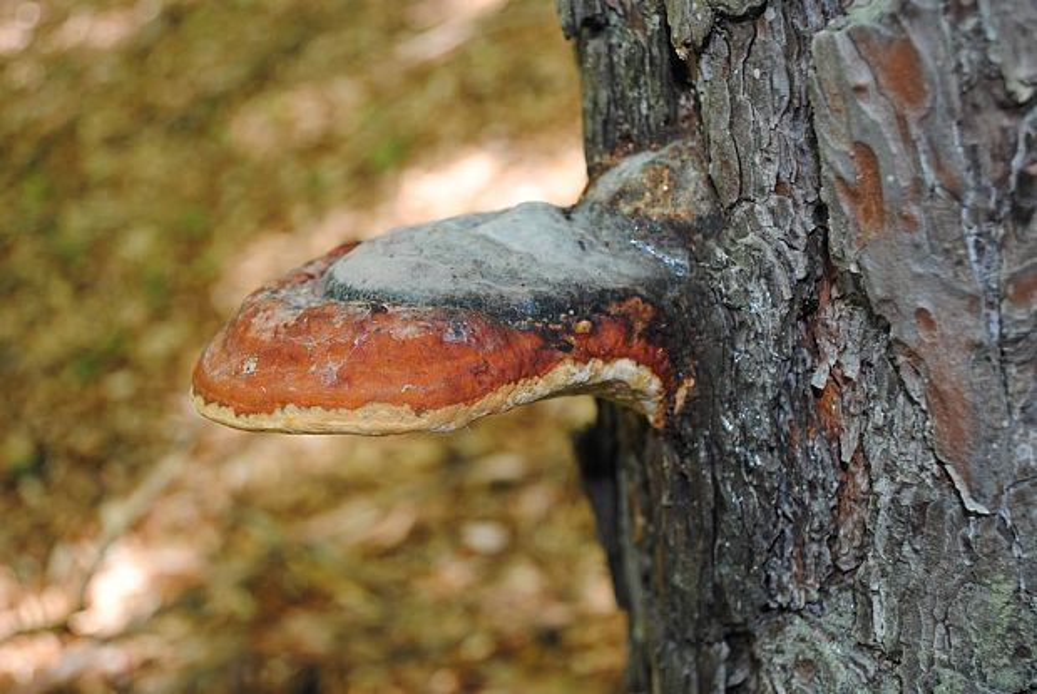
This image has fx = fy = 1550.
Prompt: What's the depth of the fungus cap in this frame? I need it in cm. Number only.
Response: 37.1

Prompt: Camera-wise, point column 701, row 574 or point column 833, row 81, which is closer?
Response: point column 833, row 81

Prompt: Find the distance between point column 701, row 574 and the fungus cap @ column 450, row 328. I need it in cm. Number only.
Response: 12.8

